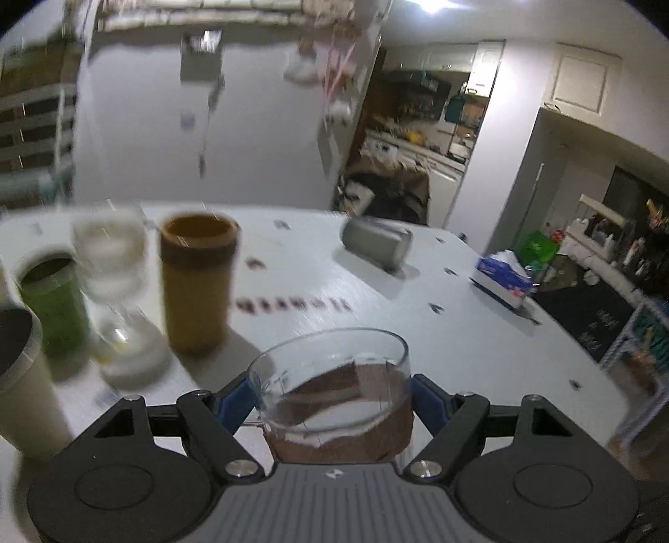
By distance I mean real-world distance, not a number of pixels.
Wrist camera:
measured distance the spot at pixel column 453, row 55 to the spot at pixel column 458, row 89 = 494 millimeters
farther from camera (the spot at pixel column 293, row 88 vs the spot at pixel column 458, row 89) = The spot at pixel column 458, row 89
the spot at pixel column 113, row 103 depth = 735 millimeters
depth at the spot at pixel column 453, row 55 = 1779 millimeters
the spot at pixel column 255, row 136 ↔ the spot at pixel column 113, row 103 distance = 592 millimeters
the spot at pixel column 153, row 393 to the spot at pixel column 293, row 88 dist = 1154 millimeters
